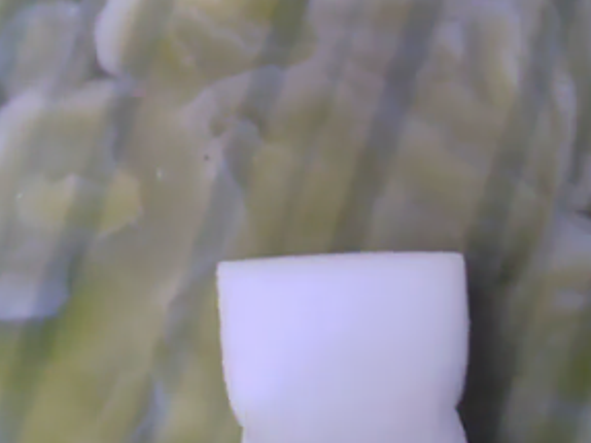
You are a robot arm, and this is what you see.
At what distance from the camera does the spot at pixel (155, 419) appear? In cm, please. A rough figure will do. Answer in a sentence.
The distance between the lens and the spot at pixel (155, 419) is 29 centimeters.
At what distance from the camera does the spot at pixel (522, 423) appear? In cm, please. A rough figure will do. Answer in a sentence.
The distance between the lens and the spot at pixel (522, 423) is 28 centimeters.
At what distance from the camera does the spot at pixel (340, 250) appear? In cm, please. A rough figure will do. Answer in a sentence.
The distance between the lens and the spot at pixel (340, 250) is 29 centimeters.
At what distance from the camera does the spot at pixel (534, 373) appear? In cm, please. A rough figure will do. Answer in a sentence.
The distance between the lens and the spot at pixel (534, 373) is 28 centimeters.
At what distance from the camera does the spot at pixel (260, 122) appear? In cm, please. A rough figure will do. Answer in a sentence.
The distance between the lens and the spot at pixel (260, 122) is 29 centimeters.
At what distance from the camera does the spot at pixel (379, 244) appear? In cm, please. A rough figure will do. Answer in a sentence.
The distance between the lens and the spot at pixel (379, 244) is 29 centimeters.
